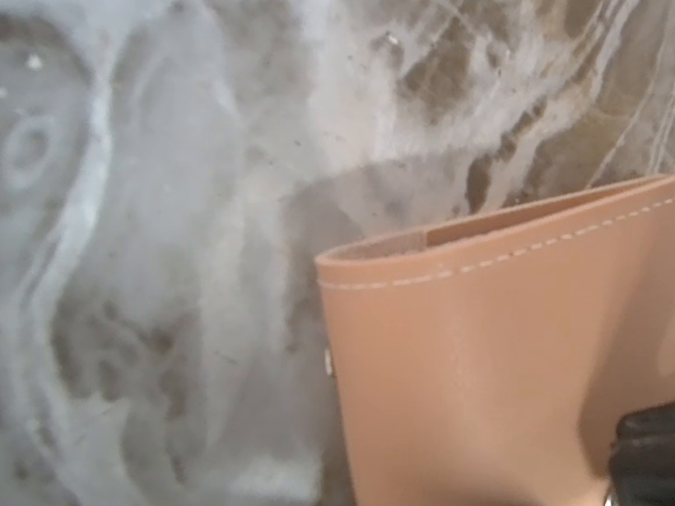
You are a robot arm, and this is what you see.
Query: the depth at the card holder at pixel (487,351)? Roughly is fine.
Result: About 3 inches
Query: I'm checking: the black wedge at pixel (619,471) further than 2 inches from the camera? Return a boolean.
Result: True
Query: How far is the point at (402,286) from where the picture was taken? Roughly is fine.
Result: About 3 inches
